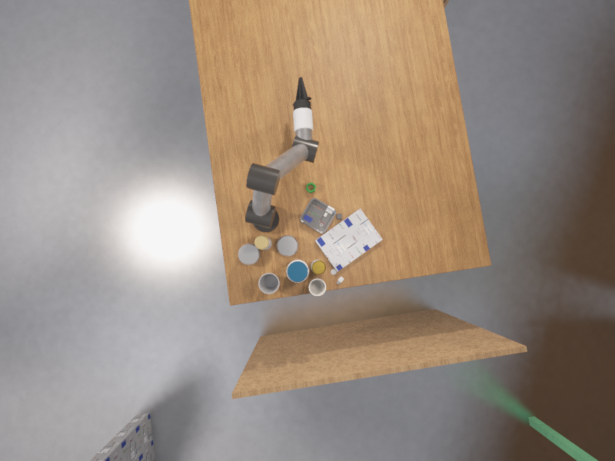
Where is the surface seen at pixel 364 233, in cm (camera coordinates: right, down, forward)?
(23.3, 1.1, 141.1)

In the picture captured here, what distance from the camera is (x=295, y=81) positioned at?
1.468 m

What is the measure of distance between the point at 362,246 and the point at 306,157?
1.401ft

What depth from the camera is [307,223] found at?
142.5 cm

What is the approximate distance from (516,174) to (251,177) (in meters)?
1.933

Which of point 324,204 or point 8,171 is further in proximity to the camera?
point 8,171

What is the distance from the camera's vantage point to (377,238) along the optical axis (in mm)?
1411

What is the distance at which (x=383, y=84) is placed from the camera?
1.474 m

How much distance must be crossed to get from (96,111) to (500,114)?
2.604 meters

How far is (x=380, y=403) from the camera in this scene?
6.976 ft

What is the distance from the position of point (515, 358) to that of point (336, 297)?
3.860 ft

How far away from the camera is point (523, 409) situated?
214.0cm

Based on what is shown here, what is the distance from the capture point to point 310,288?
4.465 ft

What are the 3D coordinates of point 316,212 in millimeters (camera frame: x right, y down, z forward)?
(36, -74, 1429)

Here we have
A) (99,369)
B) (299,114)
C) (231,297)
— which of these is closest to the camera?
(299,114)

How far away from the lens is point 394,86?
4.838 ft

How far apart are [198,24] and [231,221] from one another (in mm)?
854

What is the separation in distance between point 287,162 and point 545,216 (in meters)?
1.923

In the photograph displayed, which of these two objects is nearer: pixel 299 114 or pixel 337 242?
pixel 299 114

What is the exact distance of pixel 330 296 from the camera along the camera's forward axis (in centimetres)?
216.5

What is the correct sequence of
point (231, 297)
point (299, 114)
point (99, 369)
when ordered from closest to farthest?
point (299, 114)
point (231, 297)
point (99, 369)

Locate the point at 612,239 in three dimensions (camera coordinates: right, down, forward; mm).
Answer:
(1951, 57, 2222)
